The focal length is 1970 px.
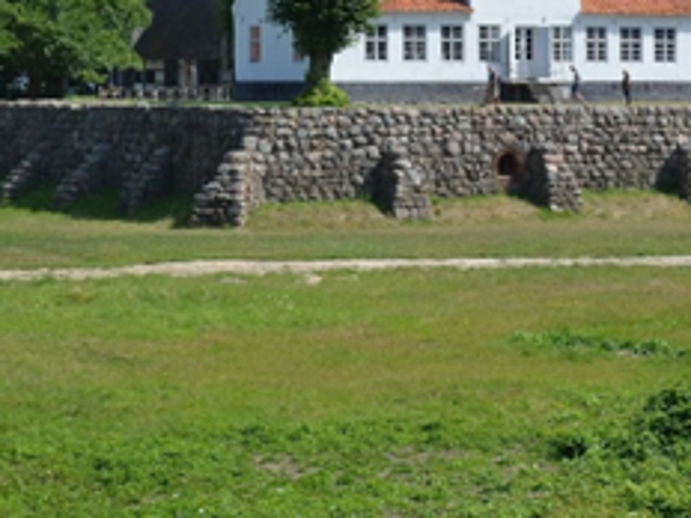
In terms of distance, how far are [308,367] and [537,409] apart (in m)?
3.20

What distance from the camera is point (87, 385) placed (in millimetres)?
20706

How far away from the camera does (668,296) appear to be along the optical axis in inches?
1092

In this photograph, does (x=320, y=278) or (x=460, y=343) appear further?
(x=320, y=278)

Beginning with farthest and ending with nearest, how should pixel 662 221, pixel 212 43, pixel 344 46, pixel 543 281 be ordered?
pixel 212 43, pixel 344 46, pixel 662 221, pixel 543 281

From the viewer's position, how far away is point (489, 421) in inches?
756

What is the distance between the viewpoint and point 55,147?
48259 mm

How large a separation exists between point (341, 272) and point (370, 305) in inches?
133

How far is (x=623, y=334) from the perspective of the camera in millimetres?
24197

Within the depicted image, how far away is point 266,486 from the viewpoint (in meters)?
16.7

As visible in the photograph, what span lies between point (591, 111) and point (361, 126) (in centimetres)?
577

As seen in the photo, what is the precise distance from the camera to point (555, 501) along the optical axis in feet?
54.3

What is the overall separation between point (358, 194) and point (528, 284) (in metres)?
11.9

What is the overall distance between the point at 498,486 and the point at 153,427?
11.6 ft

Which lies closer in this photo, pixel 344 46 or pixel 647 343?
pixel 647 343

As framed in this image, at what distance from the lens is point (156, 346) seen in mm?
23386

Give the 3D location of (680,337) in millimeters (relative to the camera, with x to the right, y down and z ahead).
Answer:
(4101, 965, 24071)

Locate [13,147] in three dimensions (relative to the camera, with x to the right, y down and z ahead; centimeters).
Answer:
(-845, -285, 5026)

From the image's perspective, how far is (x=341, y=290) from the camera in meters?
28.3

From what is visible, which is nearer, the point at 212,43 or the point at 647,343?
the point at 647,343

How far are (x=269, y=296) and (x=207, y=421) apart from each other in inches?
342

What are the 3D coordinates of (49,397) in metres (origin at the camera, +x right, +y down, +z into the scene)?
(-2.99, 1.39, 20.06)

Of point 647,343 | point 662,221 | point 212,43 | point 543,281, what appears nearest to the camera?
point 647,343
